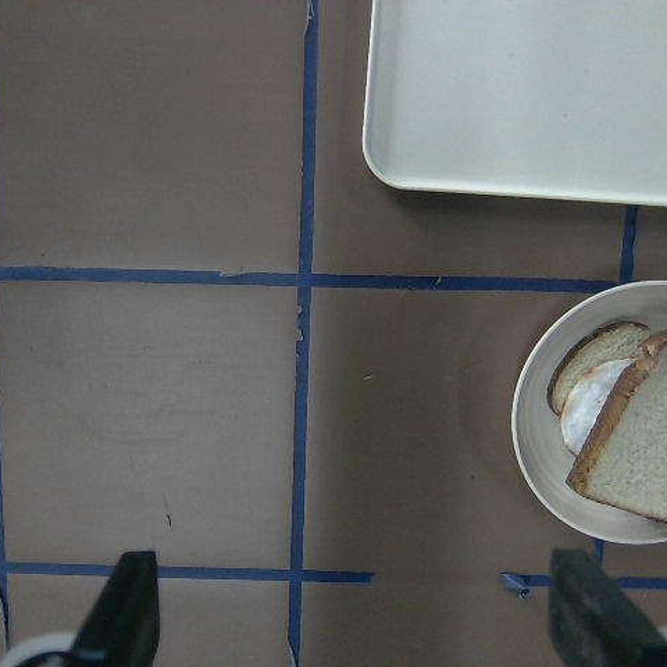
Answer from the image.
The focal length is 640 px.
To reach the round off-white plate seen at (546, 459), the hand has to go right.
The forward distance from the fingertips along the approach axis to the round off-white plate is thirty-three centimetres.
The lateral move that lines the hand up with the bread seen at (660, 437) is twenty-four centimetres to the right.
To be level with the bread seen at (660, 437), the gripper must still advance twenty-nine centimetres.
